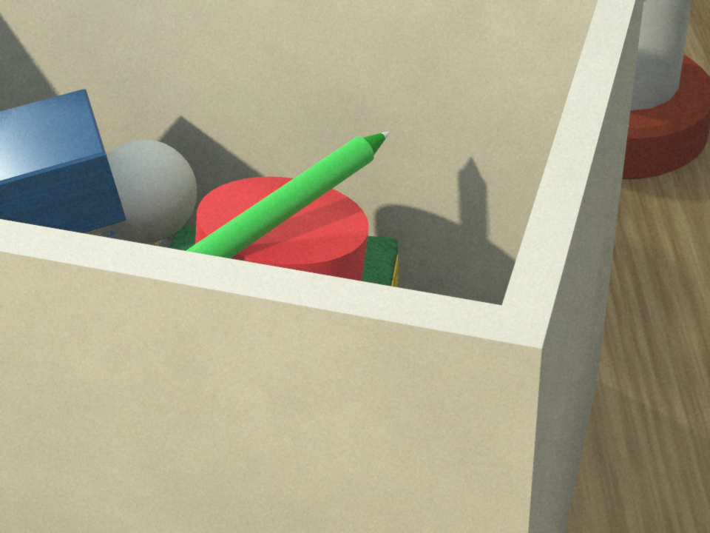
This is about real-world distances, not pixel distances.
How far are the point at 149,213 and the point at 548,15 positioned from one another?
0.174m

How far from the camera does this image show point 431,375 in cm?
27.4

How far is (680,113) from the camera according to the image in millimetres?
639

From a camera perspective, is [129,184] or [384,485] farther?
[129,184]

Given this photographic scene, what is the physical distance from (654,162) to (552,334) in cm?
39.3

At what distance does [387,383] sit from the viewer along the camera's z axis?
28.1 centimetres

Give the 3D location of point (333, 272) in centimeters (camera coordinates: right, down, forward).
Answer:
(-0.7, 0.2, 39.5)

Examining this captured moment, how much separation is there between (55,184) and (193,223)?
0.124 m

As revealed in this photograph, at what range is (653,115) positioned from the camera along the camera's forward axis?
2.098 ft

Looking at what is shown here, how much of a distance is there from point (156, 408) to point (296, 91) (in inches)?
7.56

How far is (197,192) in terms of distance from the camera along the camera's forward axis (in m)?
0.526

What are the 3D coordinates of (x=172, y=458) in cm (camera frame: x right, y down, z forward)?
(-5.2, 5.5, 33.0)

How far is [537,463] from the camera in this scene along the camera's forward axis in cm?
29.5

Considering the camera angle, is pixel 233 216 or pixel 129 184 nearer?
pixel 233 216

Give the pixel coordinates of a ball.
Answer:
(151,189)

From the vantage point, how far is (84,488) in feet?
1.167

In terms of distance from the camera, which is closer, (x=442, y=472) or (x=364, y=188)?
(x=442, y=472)

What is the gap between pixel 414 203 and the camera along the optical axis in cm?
49.1
